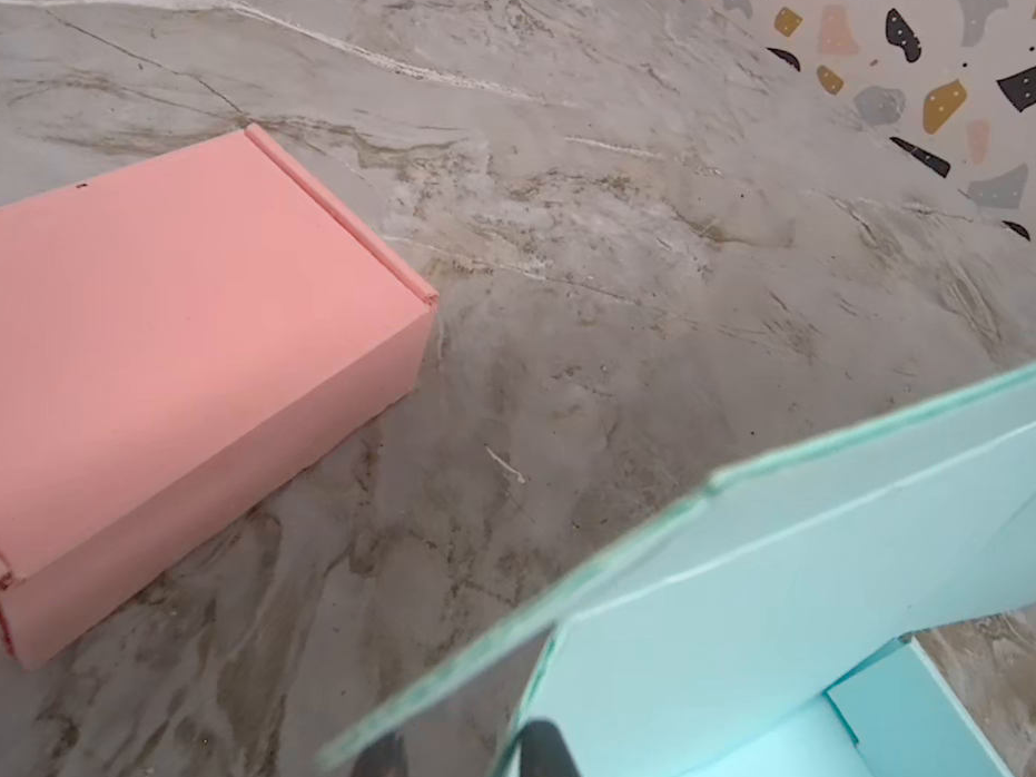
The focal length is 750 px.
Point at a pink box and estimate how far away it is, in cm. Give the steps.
Location: (86, 365)
Edges: (27, 200), (246, 508)
Size in pixels = √((246 − 27)² + (508 − 200)²) = 378 px
Physical size ≈ 10.9 cm
Distance = focal length × physical size / size in pixels = 750 × 10.9 / 378 = 21.6 cm
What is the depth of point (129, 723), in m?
0.193
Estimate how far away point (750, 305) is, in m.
0.391
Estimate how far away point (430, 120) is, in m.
0.399
